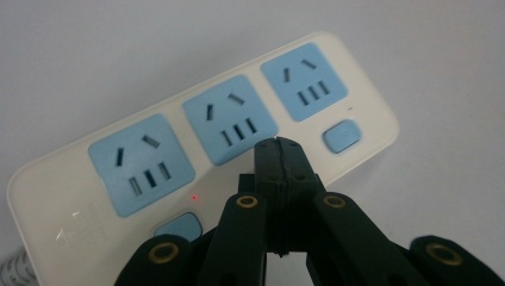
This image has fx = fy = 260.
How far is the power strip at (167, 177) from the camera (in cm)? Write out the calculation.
Actual span ≈ 16.5 cm
Edge pixels: (25, 244), (370, 84)
Apparent span = sqrt((370 - 25)^2 + (244 - 84)^2) = 380 px
Depth = focal length * actual span / apparent span = 260 * 16.5 / 380 = 11.3 cm
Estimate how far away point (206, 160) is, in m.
0.11
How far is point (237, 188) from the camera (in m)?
0.11
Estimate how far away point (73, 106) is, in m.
0.14
